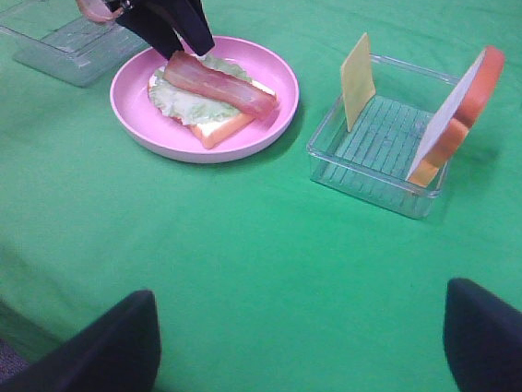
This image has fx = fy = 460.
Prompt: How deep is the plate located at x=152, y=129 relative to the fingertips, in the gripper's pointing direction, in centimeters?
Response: 39.2 cm

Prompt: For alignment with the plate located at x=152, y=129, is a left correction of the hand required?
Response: Yes

